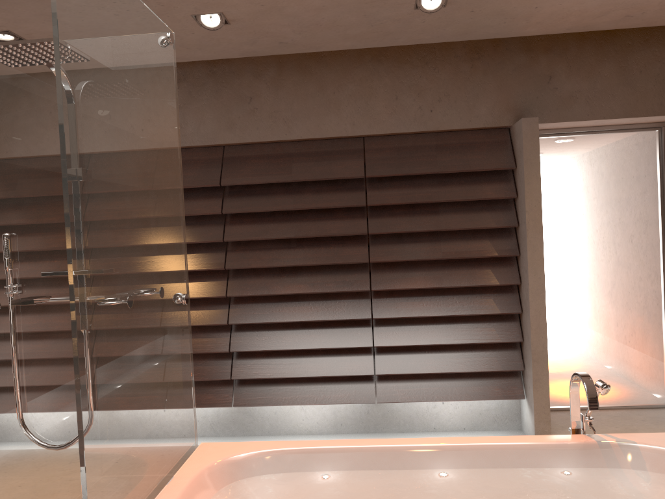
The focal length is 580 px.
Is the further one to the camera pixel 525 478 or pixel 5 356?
pixel 5 356

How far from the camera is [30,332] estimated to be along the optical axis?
2436 millimetres

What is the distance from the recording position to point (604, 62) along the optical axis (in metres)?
3.76

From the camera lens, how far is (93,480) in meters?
1.55

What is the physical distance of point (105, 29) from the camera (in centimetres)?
174

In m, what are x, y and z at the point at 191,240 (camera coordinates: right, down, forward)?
(-0.96, -0.06, 3.93)

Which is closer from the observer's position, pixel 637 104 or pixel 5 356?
pixel 5 356

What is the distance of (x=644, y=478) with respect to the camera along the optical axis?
2056 mm

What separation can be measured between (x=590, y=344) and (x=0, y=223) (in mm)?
3725

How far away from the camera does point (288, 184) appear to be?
13.0 ft

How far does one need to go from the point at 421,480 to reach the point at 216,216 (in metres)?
2.45

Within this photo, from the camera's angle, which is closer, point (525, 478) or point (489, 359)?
point (525, 478)

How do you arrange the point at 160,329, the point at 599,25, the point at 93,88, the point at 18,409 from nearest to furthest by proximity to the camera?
the point at 93,88 → the point at 160,329 → the point at 18,409 → the point at 599,25

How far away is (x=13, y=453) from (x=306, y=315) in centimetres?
191

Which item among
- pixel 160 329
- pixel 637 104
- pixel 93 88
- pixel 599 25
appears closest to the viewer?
pixel 93 88

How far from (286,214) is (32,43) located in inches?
84.4

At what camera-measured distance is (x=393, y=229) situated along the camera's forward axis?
3826mm

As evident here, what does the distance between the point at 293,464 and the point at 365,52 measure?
2.72m

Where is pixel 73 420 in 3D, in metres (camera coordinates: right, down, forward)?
(-1.09, 0.72, 2.43)

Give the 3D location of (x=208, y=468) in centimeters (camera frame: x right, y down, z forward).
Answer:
(-46, 82, 215)

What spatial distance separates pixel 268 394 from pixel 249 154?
1654 millimetres

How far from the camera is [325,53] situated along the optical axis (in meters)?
3.89

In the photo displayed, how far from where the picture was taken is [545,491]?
1.99 meters
